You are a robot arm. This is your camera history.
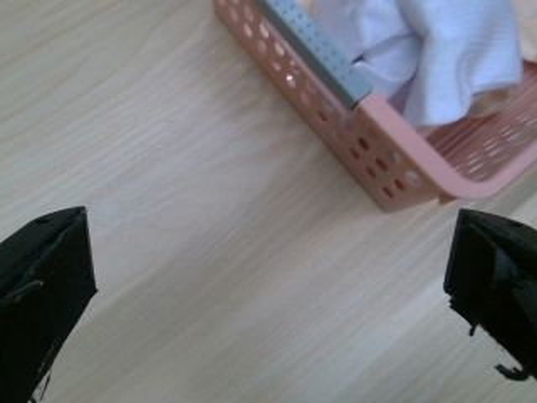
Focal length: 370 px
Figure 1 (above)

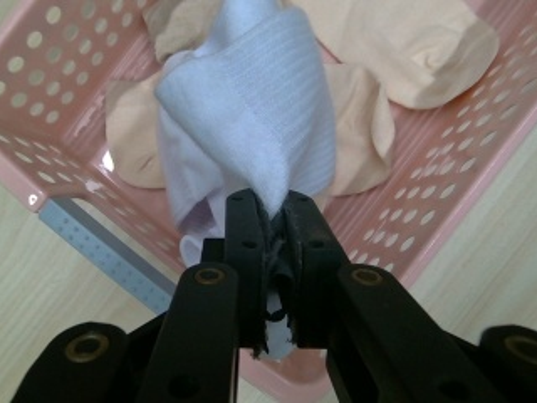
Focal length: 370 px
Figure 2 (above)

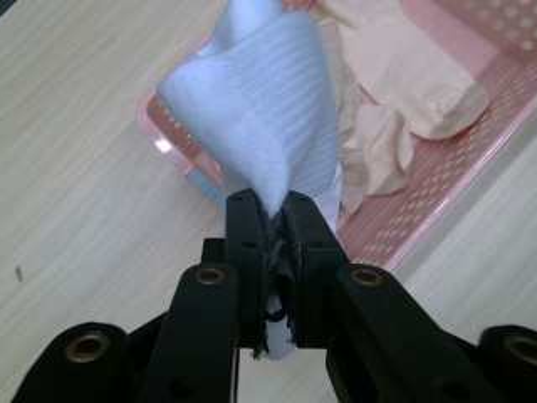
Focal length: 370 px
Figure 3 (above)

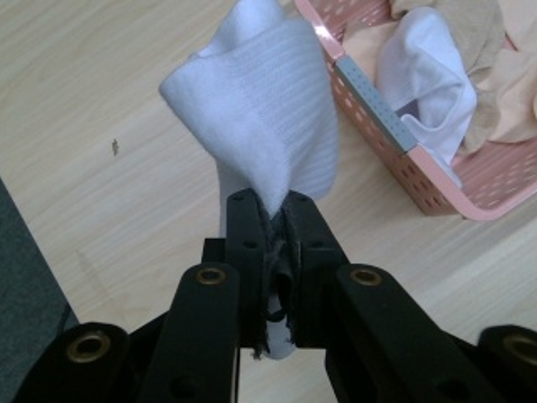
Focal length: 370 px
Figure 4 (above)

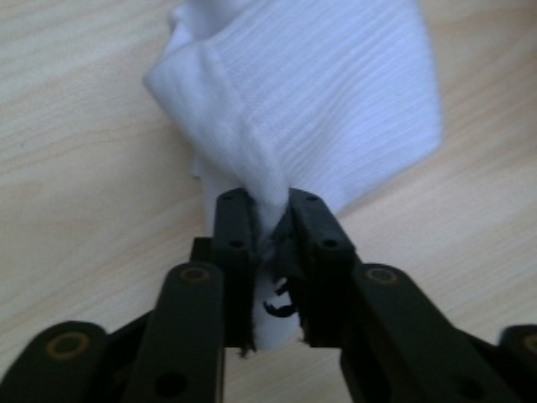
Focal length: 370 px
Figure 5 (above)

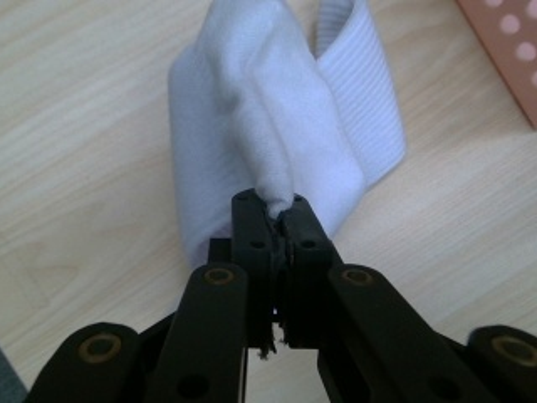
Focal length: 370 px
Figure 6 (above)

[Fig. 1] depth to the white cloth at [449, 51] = 18 cm
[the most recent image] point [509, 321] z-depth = 21 cm
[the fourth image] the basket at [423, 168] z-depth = 25 cm
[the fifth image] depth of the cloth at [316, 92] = 9 cm
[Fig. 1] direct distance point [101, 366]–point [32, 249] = 17 cm
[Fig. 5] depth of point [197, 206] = 14 cm
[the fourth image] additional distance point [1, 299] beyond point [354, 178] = 60 cm
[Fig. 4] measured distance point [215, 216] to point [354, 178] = 13 cm
